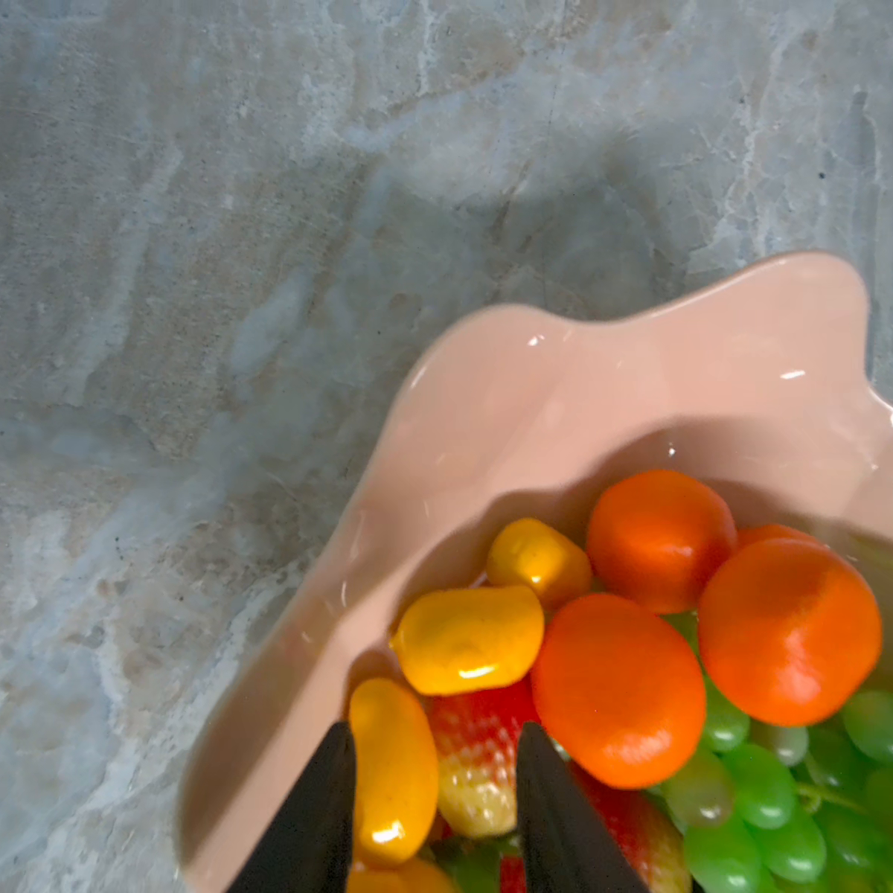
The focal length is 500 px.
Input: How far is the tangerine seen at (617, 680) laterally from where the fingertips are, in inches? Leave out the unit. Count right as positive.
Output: 1.8
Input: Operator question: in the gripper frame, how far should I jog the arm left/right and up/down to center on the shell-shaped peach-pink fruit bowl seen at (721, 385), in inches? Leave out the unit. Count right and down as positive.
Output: 3.3, -1.5
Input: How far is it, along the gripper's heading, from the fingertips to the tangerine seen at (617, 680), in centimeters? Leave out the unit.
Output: 2.5
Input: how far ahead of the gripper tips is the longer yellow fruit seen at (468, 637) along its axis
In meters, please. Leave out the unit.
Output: 0.032
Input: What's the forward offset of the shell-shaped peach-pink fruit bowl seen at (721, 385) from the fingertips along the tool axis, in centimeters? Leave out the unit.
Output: 7.7
